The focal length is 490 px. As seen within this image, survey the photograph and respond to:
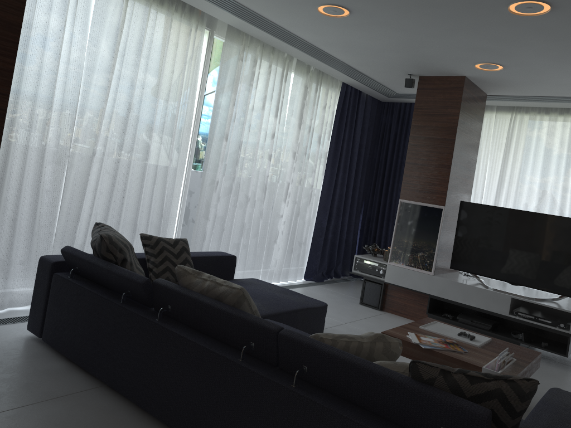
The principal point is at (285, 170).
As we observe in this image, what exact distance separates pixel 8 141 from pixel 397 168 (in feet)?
16.4

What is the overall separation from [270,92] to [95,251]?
9.45 feet

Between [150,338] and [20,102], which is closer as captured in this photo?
[150,338]

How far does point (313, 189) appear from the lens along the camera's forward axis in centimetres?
611

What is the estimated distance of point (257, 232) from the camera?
17.4 feet

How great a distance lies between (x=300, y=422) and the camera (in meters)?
1.79

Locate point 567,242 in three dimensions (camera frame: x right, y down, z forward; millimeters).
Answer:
(2535, 649, 4430)

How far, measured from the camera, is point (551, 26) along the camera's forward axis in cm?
340

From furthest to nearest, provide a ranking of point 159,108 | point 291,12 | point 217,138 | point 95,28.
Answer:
point 217,138 → point 159,108 → point 291,12 → point 95,28

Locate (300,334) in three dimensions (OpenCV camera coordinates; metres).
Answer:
(0.06, 0.65, 1.96)

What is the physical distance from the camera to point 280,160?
551 cm

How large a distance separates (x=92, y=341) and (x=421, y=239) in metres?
3.45

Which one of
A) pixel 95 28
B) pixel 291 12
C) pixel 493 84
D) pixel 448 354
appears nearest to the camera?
pixel 448 354

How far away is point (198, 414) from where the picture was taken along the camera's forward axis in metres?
2.10

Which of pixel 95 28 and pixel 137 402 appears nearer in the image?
pixel 137 402

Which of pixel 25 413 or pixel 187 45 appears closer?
pixel 25 413

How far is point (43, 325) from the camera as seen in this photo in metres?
2.96

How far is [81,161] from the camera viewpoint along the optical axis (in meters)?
3.74

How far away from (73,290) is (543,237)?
3995mm

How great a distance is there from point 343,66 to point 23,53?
324cm

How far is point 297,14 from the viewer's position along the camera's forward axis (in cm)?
401

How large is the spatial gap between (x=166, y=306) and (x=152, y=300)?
0.41ft

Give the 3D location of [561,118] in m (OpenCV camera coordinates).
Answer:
(3.26, -0.60, 5.82)
